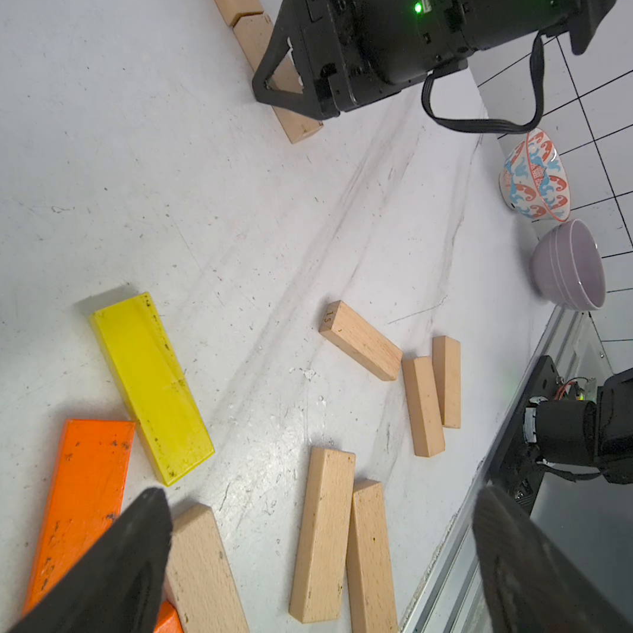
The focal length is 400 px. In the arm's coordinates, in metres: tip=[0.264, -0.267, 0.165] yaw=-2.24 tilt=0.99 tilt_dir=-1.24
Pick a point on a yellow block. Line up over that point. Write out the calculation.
Yellow block: at (129, 327)
Spot straight below the gripper: (130, 458)
Error right in the picture ~ -0.012 m
Error up in the picture ~ 0.059 m
Picture right, in the arm's axes = (cos(yaw), sin(yaw)) = (cos(-2.24), sin(-2.24)) = (-0.620, -0.784)
Picture up, in the arm's axes = (-sin(yaw), cos(yaw)) = (0.784, -0.620)
Move = error right * picture right + error up * picture up = -0.012 * (-0.620, -0.784) + 0.059 * (0.784, -0.620) = (0.054, -0.027) m
Target = tip + move = (0.264, -0.267) + (0.054, -0.027) = (0.318, -0.294) m
Distance to move = sqrt(0.054**2 + (-0.027)**2) = 0.060 m
Already lined up (within 0.02 m)? 0.060 >= 0.02, so no
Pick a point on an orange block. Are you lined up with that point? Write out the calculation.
Orange block: at (85, 497)
Spot straight below the gripper: (130, 458)
Error right in the picture ~ -0.020 m
Error up in the picture ~ -0.013 m
Picture right, in the arm's axes = (cos(yaw), sin(yaw)) = (cos(-2.24), sin(-2.24)) = (-0.620, -0.784)
Picture up, in the arm's axes = (-sin(yaw), cos(yaw)) = (0.784, -0.620)
Move = error right * picture right + error up * picture up = -0.020 * (-0.620, -0.784) + (-0.013) * (0.784, -0.620) = (0.002, 0.024) m
Target = tip + move = (0.264, -0.267) + (0.002, 0.024) = (0.266, -0.243) m
Distance to move = sqrt(0.002**2 + 0.024**2) = 0.024 m
Lined up (within 0.02 m)? 0.024 >= 0.02, so no
